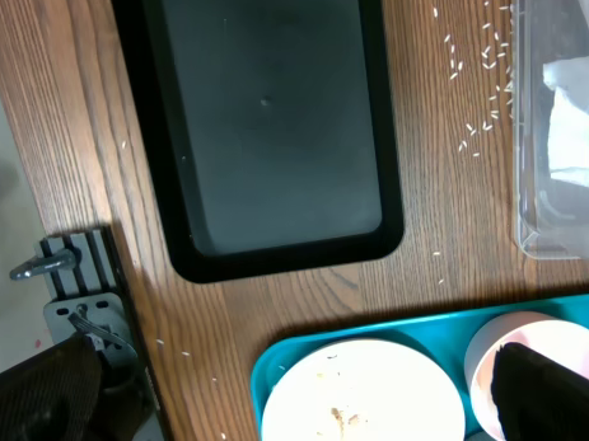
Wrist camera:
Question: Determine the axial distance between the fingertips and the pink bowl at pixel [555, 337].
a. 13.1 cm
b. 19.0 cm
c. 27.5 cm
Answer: b

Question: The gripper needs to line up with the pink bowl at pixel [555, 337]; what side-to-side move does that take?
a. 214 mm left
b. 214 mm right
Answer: b

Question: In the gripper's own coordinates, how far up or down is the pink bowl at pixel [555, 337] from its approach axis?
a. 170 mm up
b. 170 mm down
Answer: b

